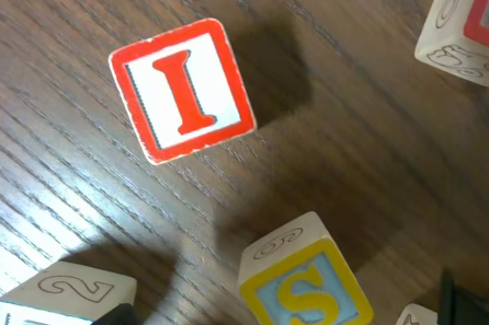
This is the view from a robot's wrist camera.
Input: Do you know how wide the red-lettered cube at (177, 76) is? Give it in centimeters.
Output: 3.0 centimeters
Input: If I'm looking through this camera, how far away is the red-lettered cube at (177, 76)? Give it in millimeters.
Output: 88 millimeters
